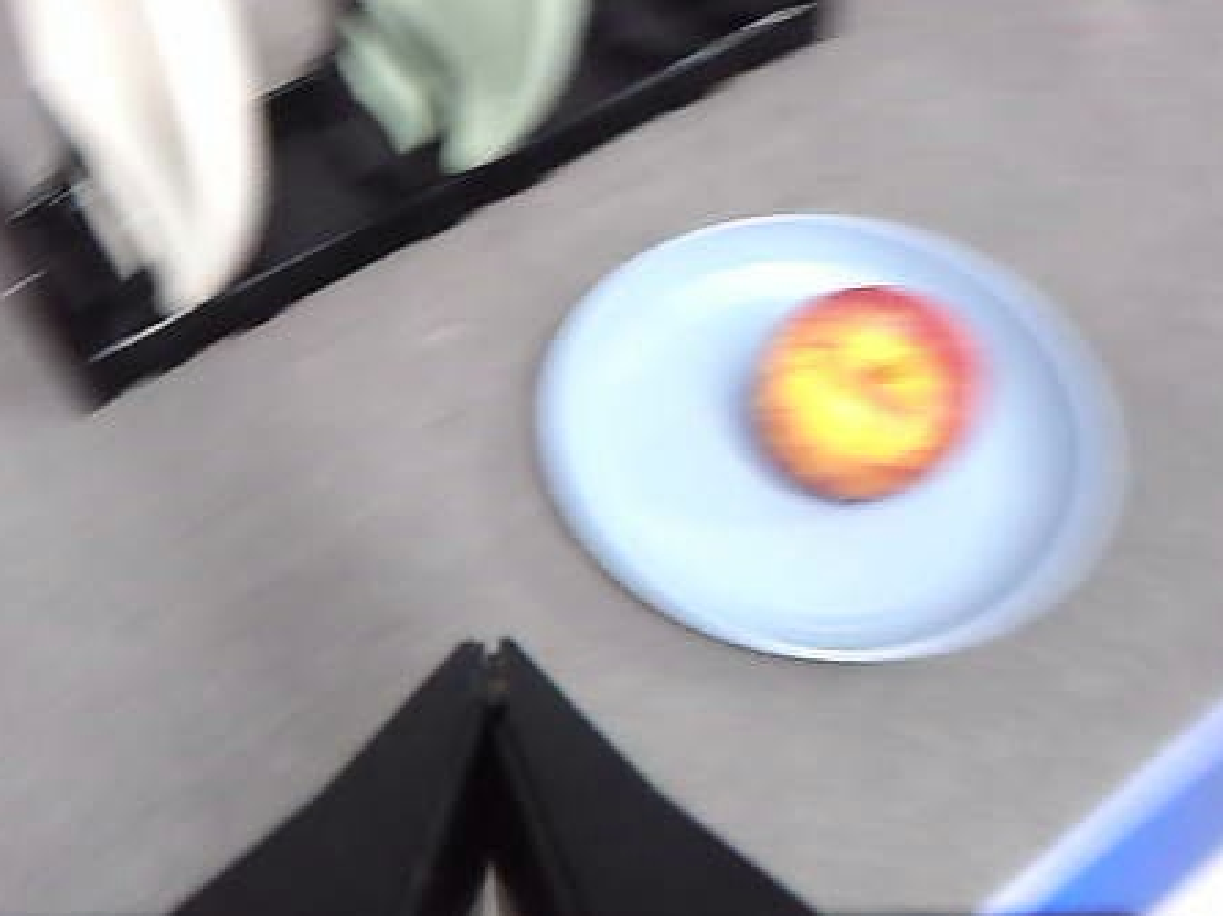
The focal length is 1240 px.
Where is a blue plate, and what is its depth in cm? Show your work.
Location: (664, 484)
Endpoints: (538, 437), (1122, 437)
Span in pixels = 1122 - 538 = 584 px
True span ~ 21.8 cm
Distance from the camera = focal length * true span / span in pixels = 1240 * 21.8 / 584 = 46.3 cm
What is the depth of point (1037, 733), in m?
0.410
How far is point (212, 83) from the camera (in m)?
0.413
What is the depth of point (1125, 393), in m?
0.479
